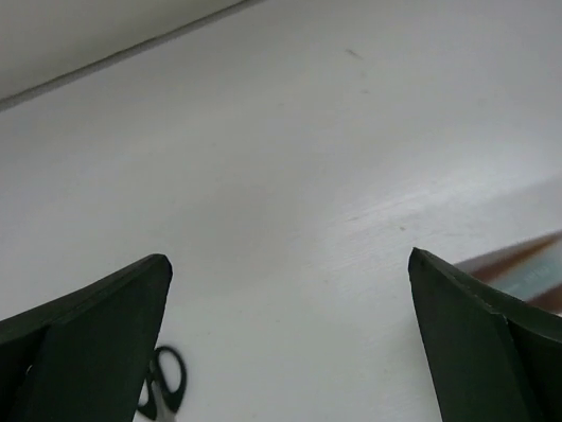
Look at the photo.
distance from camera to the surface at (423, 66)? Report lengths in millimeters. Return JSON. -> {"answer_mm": 428}
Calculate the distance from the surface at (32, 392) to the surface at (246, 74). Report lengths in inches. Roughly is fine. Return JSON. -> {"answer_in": 17}
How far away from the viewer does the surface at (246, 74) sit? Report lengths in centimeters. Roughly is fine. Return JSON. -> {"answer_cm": 48}
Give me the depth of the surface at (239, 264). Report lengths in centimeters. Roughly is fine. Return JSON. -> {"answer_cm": 42}
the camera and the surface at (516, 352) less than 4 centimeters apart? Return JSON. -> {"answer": false}
